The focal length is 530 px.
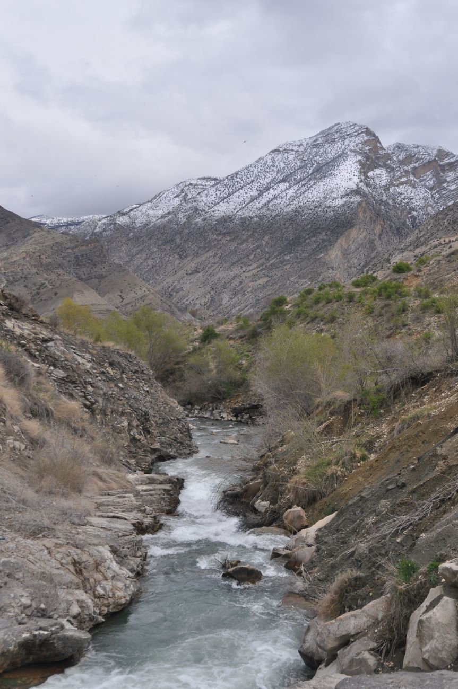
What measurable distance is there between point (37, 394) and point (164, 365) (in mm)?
31003

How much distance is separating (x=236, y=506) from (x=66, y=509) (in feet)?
17.8

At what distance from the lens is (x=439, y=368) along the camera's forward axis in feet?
49.8

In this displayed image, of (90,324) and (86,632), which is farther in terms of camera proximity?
(90,324)

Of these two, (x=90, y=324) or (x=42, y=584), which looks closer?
(x=42, y=584)

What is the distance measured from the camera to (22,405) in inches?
599

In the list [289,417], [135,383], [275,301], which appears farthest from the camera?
[275,301]

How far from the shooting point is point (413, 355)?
15.8m

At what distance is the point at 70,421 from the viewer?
16.7 metres

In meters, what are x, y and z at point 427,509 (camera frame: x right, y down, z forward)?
(2.91, 2.41, 7.81)

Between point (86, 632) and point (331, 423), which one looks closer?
point (86, 632)

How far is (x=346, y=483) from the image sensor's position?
12.6 m

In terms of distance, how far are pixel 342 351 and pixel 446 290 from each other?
6408 mm

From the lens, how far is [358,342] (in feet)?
64.9

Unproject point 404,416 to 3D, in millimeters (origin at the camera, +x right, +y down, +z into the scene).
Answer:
(4352, 1795, 13219)

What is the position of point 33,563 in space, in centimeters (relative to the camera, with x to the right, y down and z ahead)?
(-308, 345, 841)

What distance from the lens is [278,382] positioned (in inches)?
905

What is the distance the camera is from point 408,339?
19.7 m

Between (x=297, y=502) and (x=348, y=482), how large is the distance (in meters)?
1.63

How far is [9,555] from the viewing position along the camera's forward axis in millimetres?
8336

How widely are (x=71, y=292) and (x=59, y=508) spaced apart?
6746 cm

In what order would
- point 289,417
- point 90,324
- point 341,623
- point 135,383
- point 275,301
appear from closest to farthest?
point 341,623 → point 289,417 → point 135,383 → point 90,324 → point 275,301

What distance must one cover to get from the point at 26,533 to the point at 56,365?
34.1ft
